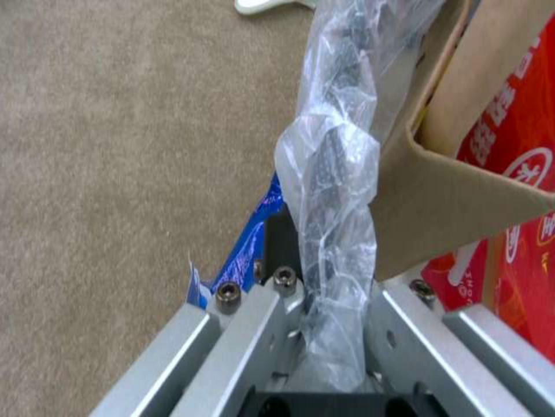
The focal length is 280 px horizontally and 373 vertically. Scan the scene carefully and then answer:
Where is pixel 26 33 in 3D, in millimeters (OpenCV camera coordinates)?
(-450, -239, 503)

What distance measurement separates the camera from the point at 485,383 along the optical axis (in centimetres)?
6.1

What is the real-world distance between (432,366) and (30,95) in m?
0.622

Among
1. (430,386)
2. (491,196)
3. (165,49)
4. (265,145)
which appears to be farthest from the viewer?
(165,49)

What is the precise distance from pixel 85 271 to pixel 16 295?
8.6 cm

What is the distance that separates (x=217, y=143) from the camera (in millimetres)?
464

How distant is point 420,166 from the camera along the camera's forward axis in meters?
0.094

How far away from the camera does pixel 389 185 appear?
4.15 inches

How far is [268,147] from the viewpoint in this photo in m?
0.469

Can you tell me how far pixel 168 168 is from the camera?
44.3 centimetres

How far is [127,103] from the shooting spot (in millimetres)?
474

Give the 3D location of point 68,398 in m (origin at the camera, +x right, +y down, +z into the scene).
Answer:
(-0.254, 0.172, 0.341)

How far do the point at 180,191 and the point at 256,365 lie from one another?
39.0cm

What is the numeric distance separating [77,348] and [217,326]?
1.233ft

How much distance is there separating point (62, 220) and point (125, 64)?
0.755 feet

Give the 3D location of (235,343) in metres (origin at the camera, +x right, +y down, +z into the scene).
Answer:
(-0.011, 0.026, 0.073)

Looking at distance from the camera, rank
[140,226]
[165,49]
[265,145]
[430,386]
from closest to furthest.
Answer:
[430,386] < [140,226] < [265,145] < [165,49]

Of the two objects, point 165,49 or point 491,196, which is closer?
point 491,196

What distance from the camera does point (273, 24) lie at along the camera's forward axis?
557 millimetres

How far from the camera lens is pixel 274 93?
19.89 inches

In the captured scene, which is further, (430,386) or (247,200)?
(247,200)

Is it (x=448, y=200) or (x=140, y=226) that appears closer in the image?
(x=448, y=200)

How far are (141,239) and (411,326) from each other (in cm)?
40.3
